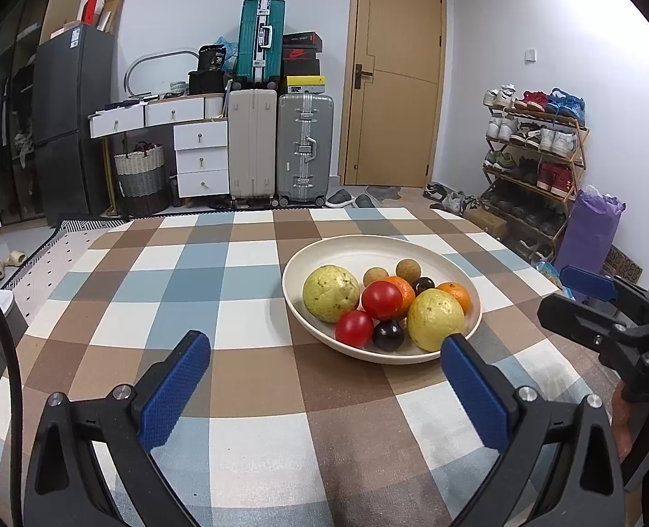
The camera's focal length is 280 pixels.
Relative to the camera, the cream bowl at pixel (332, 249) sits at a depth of 12.9 in.
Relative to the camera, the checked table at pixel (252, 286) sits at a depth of 11.3 in.
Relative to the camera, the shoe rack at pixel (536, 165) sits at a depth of 47.3 in.
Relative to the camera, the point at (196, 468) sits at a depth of 4.7 in.
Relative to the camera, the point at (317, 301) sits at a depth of 8.5 in.
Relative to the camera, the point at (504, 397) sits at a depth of 2.5 in.
